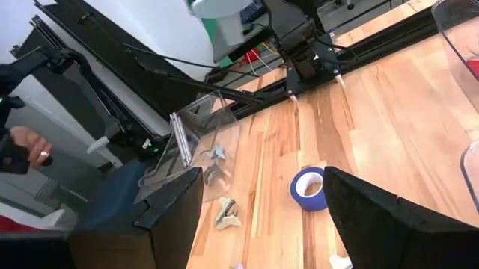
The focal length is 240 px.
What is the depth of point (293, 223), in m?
0.355
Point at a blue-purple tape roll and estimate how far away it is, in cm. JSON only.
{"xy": [311, 202], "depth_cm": 33.6}
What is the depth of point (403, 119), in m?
0.364
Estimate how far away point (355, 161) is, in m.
0.365
